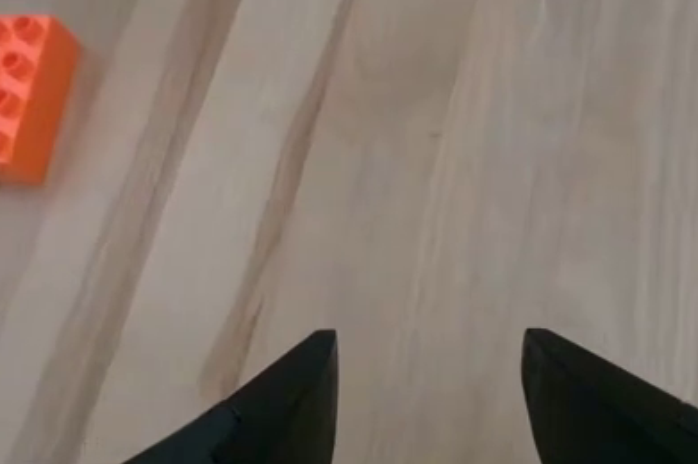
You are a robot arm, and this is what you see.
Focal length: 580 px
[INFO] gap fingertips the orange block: 19.3 cm
